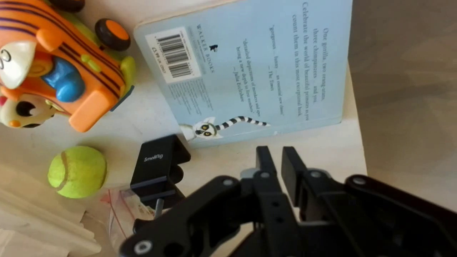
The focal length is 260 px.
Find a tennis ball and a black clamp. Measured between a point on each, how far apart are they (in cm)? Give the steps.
Tennis ball: at (77, 171), depth ≈ 30.9 cm
Black clamp: at (156, 160), depth ≈ 30.9 cm
Gap across the image ≈ 9.4 cm
Depth gap = 30.9 − 30.9 = 0.0 cm
Distance = √(gap across the image² + depth gap²) = √(9.4² + 0.0²) = 9.4 cm
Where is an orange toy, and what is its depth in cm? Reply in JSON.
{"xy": [68, 68], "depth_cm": 19.6}
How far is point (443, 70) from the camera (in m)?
0.711
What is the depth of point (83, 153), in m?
0.323
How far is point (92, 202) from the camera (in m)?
0.444
